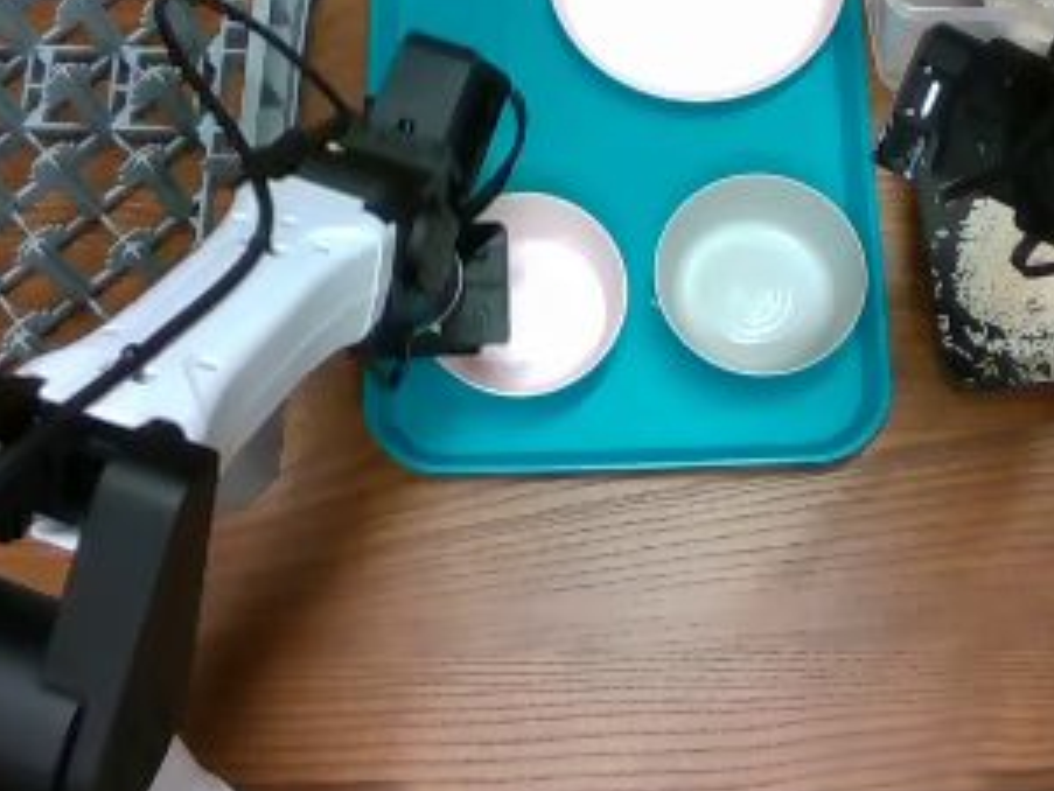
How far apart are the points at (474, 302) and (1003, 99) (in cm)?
28.8
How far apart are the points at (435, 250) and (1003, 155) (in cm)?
24.4
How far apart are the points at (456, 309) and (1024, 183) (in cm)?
29.6
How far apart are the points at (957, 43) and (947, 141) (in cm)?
5.1
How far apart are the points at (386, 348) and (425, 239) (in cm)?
17.9
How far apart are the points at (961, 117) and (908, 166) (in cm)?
3.5
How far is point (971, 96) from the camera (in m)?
0.68
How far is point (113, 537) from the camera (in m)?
0.45
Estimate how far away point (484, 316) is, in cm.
81.9
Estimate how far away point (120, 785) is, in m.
0.47
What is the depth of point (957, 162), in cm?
67.6
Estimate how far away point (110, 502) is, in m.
0.45
